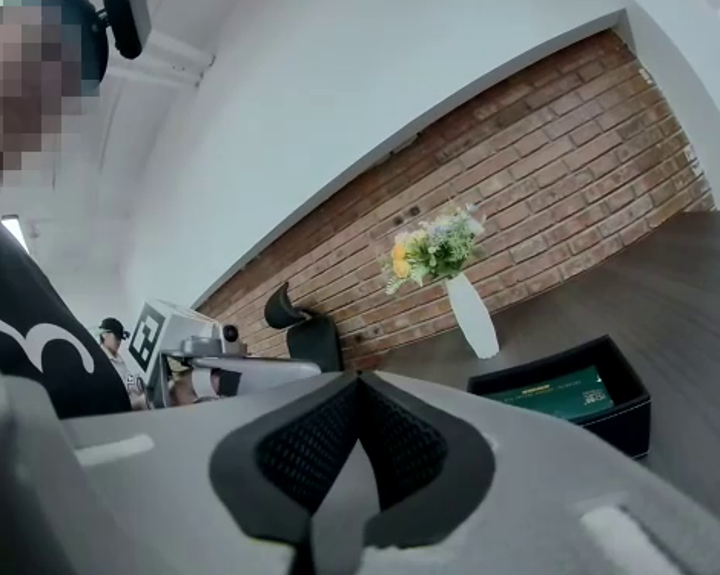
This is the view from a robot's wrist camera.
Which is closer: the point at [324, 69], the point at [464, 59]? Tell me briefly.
The point at [464, 59], I think.
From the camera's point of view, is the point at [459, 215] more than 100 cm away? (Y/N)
N
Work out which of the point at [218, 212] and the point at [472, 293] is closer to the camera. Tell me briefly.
That's the point at [472, 293].
